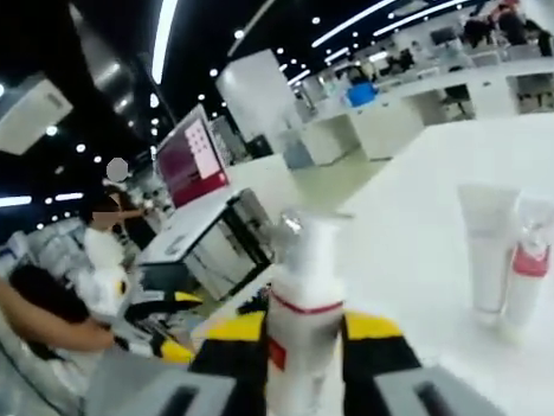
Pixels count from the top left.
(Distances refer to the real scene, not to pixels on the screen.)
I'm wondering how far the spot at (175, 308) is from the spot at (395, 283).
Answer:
0.33 m.
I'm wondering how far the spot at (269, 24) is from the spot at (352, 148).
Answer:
2.72 m.
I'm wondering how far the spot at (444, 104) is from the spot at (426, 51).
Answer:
3.19 m.
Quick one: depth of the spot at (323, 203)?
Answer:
2.65 m.
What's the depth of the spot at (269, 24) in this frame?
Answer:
3.52 m.
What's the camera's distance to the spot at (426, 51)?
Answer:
4.16 m.
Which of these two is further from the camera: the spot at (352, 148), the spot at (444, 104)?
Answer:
The spot at (352, 148).
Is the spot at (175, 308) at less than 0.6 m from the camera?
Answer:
Yes.
